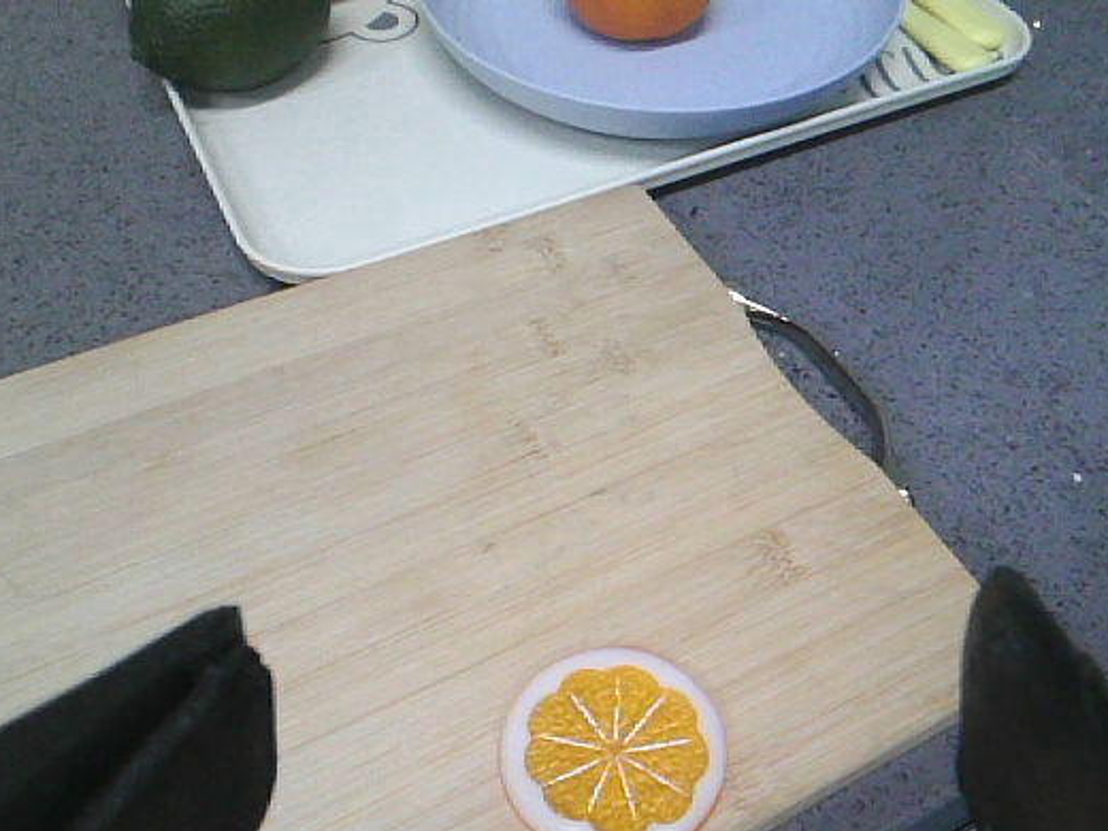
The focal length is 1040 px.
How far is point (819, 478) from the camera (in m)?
0.334
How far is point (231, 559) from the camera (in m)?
0.306
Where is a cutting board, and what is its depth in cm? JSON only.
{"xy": [474, 459], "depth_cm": 33.3}
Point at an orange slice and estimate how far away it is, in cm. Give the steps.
Position in the image: (614, 744)
Edges: (501, 755), (723, 755)
Size in pixels = 723 - 501 = 222 px
Physical size: about 5.8 cm
Depth = focal length * physical size / size in pixels = 1040 * 5.8 / 222 = 27.2 cm
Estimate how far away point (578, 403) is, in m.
0.349
